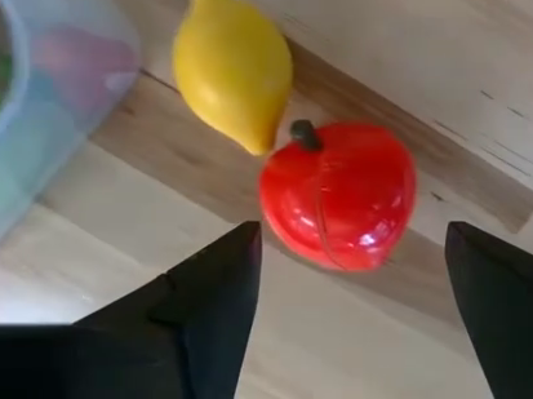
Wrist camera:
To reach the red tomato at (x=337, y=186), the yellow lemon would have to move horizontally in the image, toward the right.
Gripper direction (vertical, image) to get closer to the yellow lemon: up.
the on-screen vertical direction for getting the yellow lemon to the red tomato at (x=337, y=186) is down
